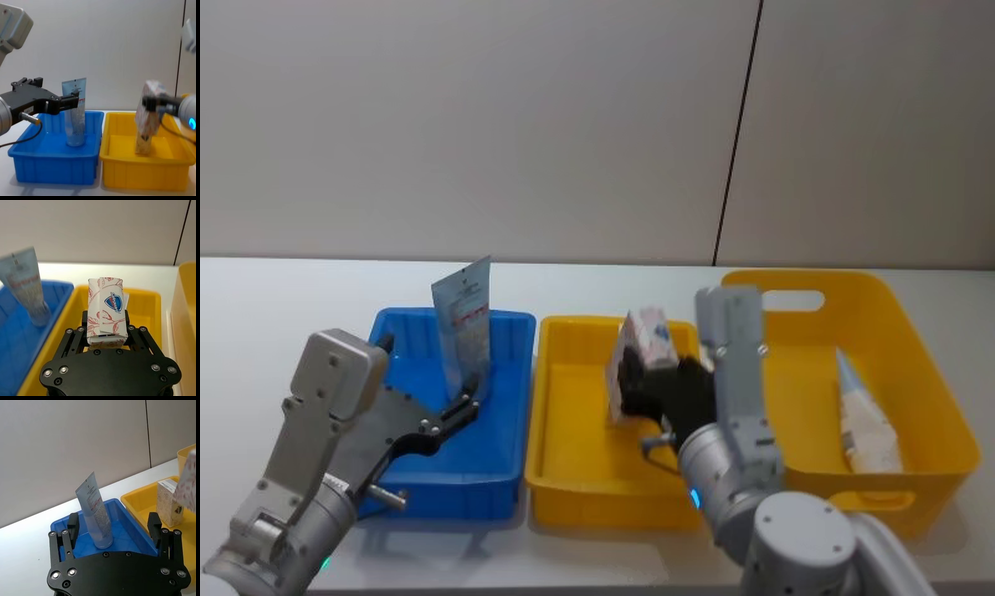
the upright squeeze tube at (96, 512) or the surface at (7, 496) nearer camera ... upright squeeze tube at (96, 512)
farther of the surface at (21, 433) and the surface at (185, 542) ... surface at (21, 433)
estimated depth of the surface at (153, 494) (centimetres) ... 44
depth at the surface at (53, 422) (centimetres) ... 45
